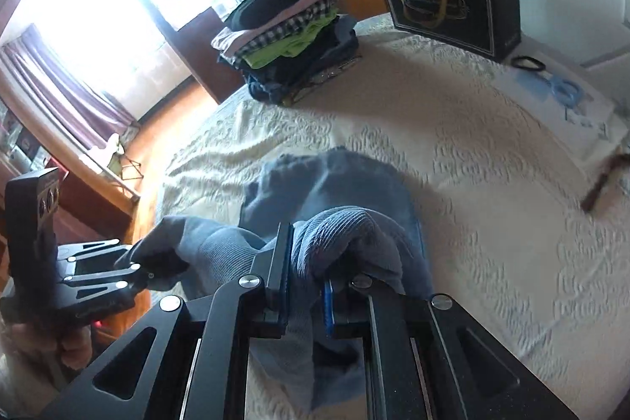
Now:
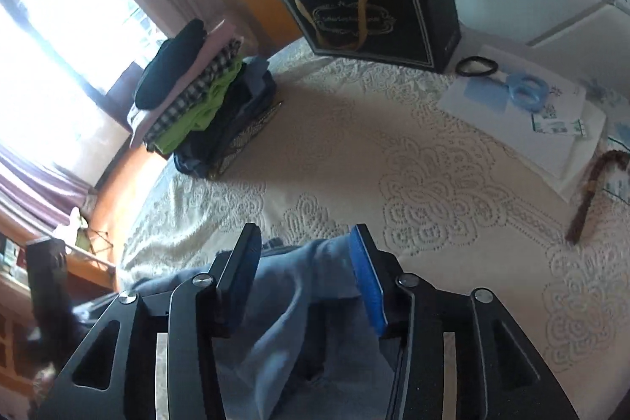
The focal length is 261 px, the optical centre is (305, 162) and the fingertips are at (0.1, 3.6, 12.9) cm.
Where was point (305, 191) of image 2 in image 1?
[371, 124]
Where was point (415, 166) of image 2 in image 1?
[467, 121]
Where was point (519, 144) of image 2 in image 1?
[552, 125]
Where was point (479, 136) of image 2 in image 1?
[520, 111]
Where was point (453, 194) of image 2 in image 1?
[494, 147]
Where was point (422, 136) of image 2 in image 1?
[475, 102]
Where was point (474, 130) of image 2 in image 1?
[517, 106]
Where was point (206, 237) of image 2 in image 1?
[270, 148]
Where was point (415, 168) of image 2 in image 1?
[466, 122]
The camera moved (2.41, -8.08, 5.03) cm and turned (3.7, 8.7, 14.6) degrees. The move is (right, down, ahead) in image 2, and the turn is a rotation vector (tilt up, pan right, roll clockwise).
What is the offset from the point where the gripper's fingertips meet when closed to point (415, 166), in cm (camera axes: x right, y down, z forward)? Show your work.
Same point in image 1: (467, 121)
Lens distortion: too large to triangulate
Estimated depth ≈ 25.9 cm
Right of the camera ≈ 11.6 cm
Down from the camera ≈ 0.4 cm
From the fingertips = (right, down, depth) − fingertips = (11.6, 0.4, 25.9) − (0.1, 3.6, 12.9) = (11.5, -3.2, 13.0) cm
Would closing now pinch that exact spot? no
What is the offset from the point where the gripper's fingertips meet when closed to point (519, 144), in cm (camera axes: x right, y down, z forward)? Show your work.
Same point in image 1: (552, 125)
Lens distortion: too large to triangulate
Estimated depth ≈ 20.4 cm
Right of the camera ≈ 22.3 cm
Down from the camera ≈ -1.9 cm
From the fingertips = (right, down, depth) − fingertips = (22.3, -1.9, 20.4) − (0.1, 3.6, 12.9) = (22.2, -5.5, 7.5) cm
Would closing now pinch that exact spot? no
